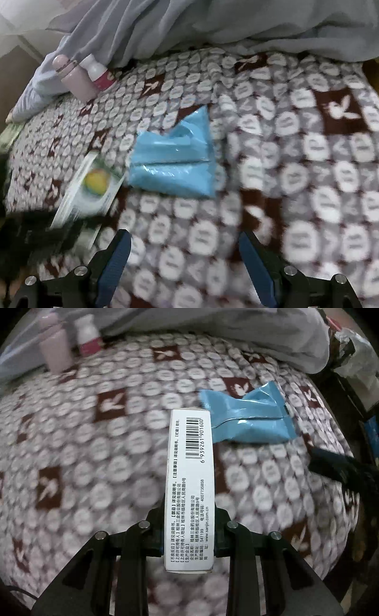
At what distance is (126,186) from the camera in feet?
0.740

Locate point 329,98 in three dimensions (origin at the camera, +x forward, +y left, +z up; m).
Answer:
(0.149, -0.143, 0.064)

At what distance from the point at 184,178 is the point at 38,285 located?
0.138 m

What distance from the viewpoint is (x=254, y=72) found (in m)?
0.215

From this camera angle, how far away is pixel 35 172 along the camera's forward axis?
39.5 cm

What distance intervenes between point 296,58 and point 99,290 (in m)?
0.291

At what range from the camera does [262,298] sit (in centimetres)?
6.2

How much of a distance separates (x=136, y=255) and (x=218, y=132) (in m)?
0.153

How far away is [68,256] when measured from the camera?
0.648 feet

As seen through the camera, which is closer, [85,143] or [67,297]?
[67,297]

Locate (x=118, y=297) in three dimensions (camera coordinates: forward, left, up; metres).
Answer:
(0.137, 0.071, -0.140)

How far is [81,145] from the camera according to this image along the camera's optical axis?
34.3cm

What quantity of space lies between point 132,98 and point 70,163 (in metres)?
0.180

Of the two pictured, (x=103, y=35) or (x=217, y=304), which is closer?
(x=217, y=304)

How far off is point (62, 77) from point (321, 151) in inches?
21.66

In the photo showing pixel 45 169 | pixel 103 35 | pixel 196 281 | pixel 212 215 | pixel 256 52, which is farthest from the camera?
pixel 45 169

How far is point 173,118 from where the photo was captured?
0.828 ft

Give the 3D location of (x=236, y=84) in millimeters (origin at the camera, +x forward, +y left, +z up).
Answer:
(220, -58, 88)

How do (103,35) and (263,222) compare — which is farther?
(103,35)

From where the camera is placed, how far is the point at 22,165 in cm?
48.9

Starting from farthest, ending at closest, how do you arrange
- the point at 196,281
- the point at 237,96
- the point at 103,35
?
the point at 103,35, the point at 237,96, the point at 196,281

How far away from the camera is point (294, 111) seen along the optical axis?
0.532 feet

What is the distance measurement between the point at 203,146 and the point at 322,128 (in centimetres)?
11.5
